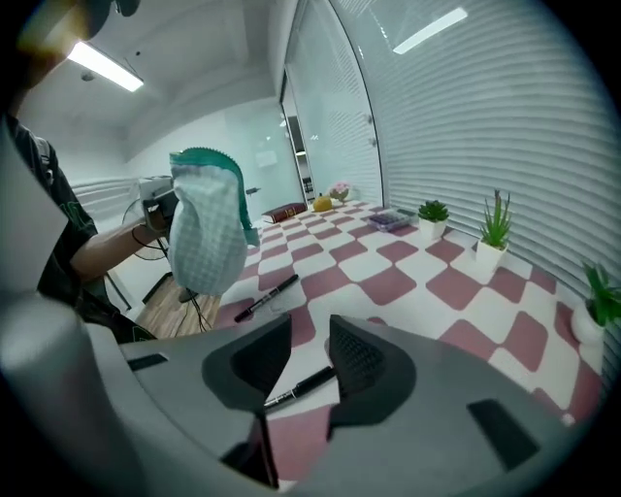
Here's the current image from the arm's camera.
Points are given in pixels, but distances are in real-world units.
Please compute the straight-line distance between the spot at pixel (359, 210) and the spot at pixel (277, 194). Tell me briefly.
About 1.90 metres apart.
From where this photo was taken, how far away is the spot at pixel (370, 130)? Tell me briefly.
About 0.48 metres from the camera.
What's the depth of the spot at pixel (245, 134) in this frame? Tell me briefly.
Somewhere near 1.82 metres.
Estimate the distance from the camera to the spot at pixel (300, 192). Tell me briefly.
Maybe 2.36 metres.
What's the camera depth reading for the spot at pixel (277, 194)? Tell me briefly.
Somewhere near 2.23 metres.
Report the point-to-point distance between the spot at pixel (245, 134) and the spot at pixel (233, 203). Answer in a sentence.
That's roughly 2.53 metres.
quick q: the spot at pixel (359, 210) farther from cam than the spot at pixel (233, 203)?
yes
